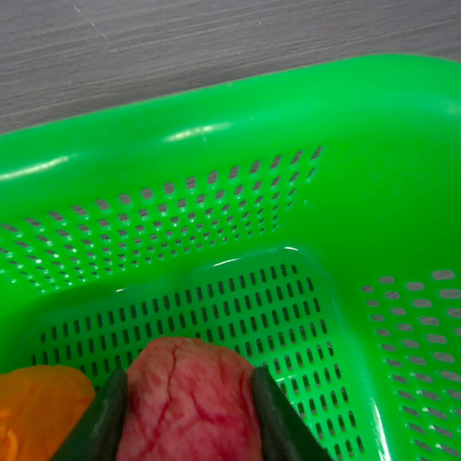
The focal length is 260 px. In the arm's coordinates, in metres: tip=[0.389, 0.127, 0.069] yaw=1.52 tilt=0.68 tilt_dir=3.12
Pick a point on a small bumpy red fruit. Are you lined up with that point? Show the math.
Small bumpy red fruit: at (189, 411)
Spot straight below the gripper: (196, 379)
Gap right in the picture ≈ -0.002 m
Gap up in the picture ≈ -0.004 m
Picture right, in the arm's axes = (cos(yaw), sin(yaw)) = (cos(1.52), sin(1.52)) = (0.051, 0.999)
Picture up, in the arm's axes = (-sin(yaw), cos(yaw)) = (-0.999, 0.051)
Move = gap right · picture right + gap up · picture up = -0.002 · (0.051, 0.999) + (-0.004) · (-0.999, 0.051) = (0.004, -0.002) m
New position = tip + move = (0.389, 0.127) + (0.004, -0.002) = (0.393, 0.125) m
Length of the move = √(0.004² + (-0.002)²) = 0.004 m
Lined up (within 0.02 m)? 0.004 < 0.02, so yes
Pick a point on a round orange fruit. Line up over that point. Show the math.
Round orange fruit: at (9, 411)
Spot straight below the gripper: (196, 379)
Gap right in the picture ≈ -0.065 m
Gap up in the picture ≈ -0.009 m
Picture right, in the arm's axes = (cos(yaw), sin(yaw)) = (cos(1.52), sin(1.52)) = (0.051, 0.999)
Picture up, in the arm's axes = (-sin(yaw), cos(yaw)) = (-0.999, 0.051)
Move = gap right · picture right + gap up · picture up = -0.065 · (0.051, 0.999) + (-0.009) · (-0.999, 0.051) = (0.006, -0.065) m
New position = tip + move = (0.389, 0.127) + (0.006, -0.065) = (0.395, 0.062) m
Length of the move = √(0.006² + (-0.065)²) = 0.065 m
Lined up before the move (within 0.02 m)? 0.065 ≥ 0.02, so no
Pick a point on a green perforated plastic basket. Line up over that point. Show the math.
Green perforated plastic basket: at (196, 119)
Spot straight below the gripper: (196, 379)
Gap right in the picture ≈ 0.000 m
Gap up in the picture ≈ 0.072 m
Picture right, in the arm's axes = (cos(yaw), sin(yaw)) = (cos(1.52), sin(1.52)) = (0.051, 0.999)
Picture up, in the arm's axes = (-sin(yaw), cos(yaw)) = (-0.999, 0.051)
Move = gap right · picture right + gap up · picture up = 0.000 · (0.051, 0.999) + 0.072 · (-0.999, 0.051) = (-0.072, 0.004) m
New position = tip + move = (0.389, 0.127) + (-0.072, 0.004) = (0.317, 0.131) m
Length of the move = √((-0.072)² + 0.004²) = 0.072 m
Lined up before the move (within 0.02 m)? 0.072 ≥ 0.02, so no
